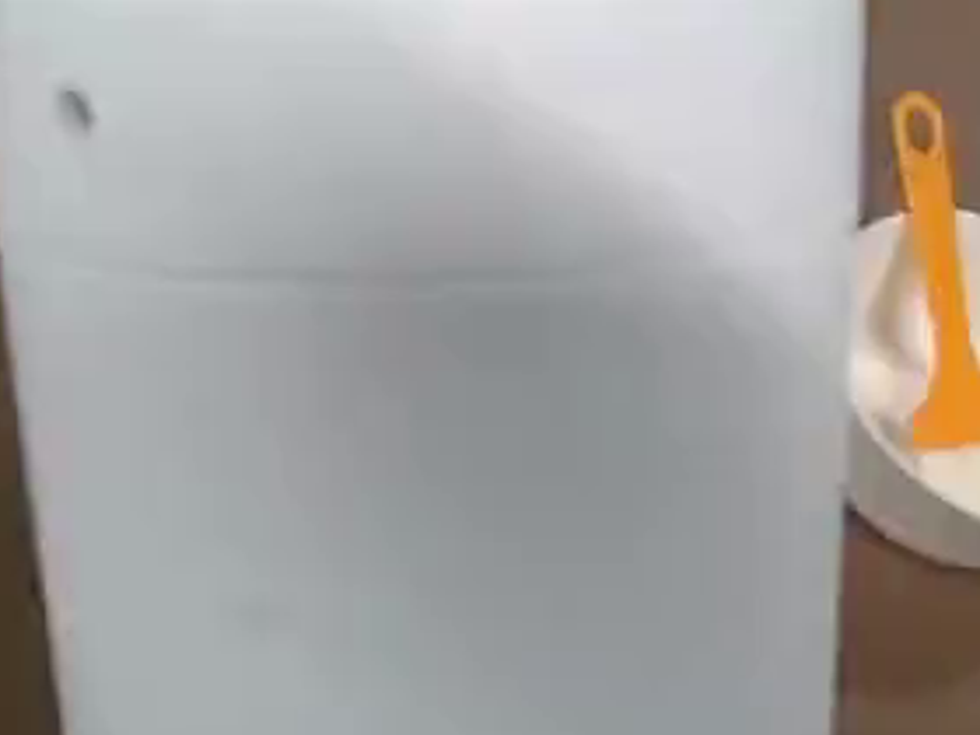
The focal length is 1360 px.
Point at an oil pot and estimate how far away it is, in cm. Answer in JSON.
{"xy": [421, 523], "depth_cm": 7.4}
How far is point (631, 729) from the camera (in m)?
0.081
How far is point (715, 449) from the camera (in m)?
0.079
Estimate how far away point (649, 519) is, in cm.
7.8
